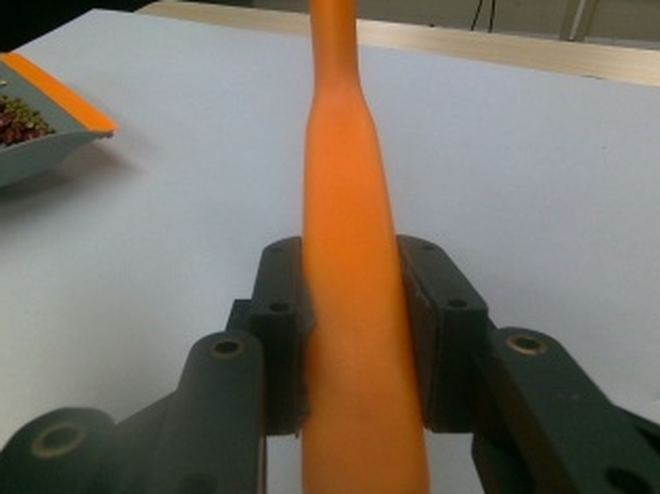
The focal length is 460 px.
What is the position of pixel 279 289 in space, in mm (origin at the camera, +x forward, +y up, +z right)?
(84, -8, -9)

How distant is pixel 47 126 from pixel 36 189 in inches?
2.16

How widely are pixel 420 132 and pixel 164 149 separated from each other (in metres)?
0.17

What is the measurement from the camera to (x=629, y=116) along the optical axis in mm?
292

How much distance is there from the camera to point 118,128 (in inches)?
13.30

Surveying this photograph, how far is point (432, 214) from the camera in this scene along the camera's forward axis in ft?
0.80

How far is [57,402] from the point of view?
185 millimetres

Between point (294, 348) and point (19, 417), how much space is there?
17.1 centimetres

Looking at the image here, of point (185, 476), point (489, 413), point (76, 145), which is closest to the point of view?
point (185, 476)

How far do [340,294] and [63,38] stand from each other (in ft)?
1.80

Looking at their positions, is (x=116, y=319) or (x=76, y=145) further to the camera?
(x=76, y=145)

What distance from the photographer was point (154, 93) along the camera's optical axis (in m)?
0.37

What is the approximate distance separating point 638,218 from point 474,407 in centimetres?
20.5

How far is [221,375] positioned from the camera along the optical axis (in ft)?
0.21

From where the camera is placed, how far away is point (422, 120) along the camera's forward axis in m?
0.31

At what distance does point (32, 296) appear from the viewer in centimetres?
22.8

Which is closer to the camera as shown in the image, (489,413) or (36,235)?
(489,413)

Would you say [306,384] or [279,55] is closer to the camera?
[306,384]

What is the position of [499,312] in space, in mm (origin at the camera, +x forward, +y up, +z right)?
(200, -28, 73)

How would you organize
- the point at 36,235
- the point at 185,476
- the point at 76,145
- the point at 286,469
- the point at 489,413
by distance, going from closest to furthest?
1. the point at 185,476
2. the point at 489,413
3. the point at 286,469
4. the point at 36,235
5. the point at 76,145

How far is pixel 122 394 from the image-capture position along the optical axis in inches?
7.31

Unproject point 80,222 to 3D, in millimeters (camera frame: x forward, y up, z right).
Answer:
(265, 15, -150)

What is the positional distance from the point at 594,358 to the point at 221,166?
227 millimetres
